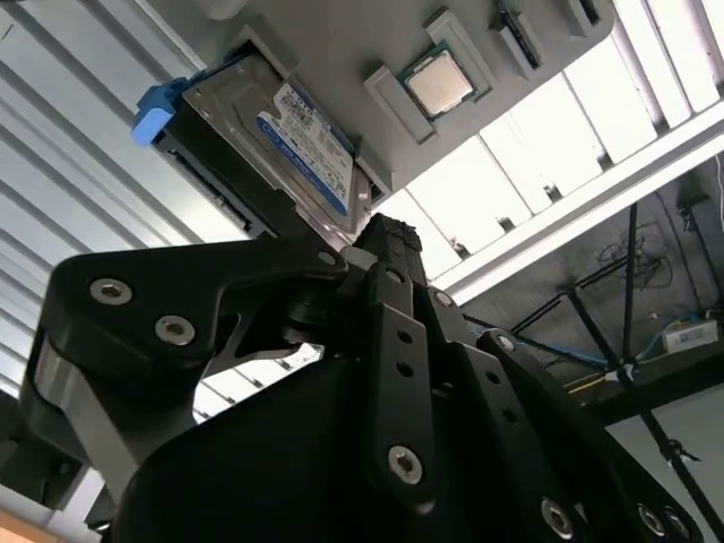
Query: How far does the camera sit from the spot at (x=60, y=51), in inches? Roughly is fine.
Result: 11 in
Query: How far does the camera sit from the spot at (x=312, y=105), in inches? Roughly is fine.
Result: 11 in
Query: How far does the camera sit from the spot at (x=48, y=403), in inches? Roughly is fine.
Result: 3 in
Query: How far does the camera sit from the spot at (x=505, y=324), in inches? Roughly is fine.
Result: 57 in
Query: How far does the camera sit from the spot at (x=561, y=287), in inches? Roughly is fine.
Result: 54 in
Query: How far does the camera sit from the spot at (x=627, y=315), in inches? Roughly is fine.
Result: 44 in
